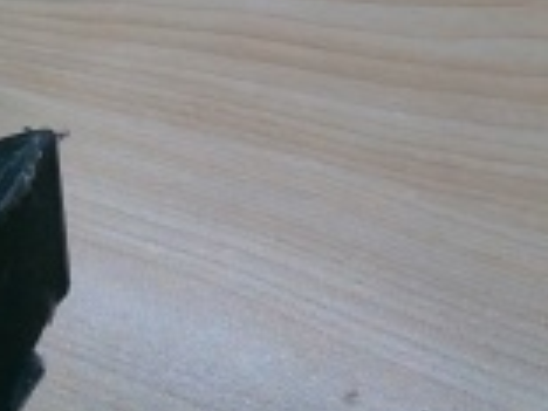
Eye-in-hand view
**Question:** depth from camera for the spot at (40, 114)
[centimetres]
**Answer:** approx. 19.4 centimetres

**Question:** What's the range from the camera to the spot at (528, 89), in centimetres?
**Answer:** approx. 19.5 centimetres

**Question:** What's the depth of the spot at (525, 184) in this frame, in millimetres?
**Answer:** approx. 174 millimetres

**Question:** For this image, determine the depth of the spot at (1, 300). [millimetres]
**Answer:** approx. 80 millimetres

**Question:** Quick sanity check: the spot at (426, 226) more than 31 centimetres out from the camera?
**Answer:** nope

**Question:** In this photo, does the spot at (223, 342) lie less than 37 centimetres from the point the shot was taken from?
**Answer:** yep

